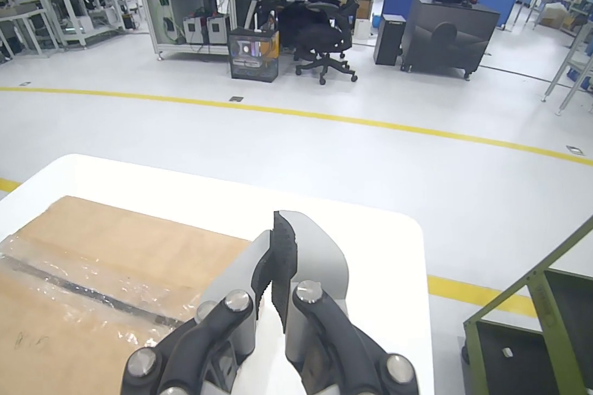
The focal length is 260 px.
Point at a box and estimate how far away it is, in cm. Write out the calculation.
Position in the image: (253, 51)
Opposite edges: (229, 54), (278, 55)
Span in the image = √((278 - 229)² + (55 - 54)²) = 49 px
True span ≈ 49.5 cm
Distance from the camera = focal length · true span / span in the image = 260 · 49.5 / 49 = 262.7 cm
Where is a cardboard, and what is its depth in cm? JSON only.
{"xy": [38, 352], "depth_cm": 22.4}
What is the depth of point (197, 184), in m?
0.639
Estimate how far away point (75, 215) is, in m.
0.347
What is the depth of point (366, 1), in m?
3.581
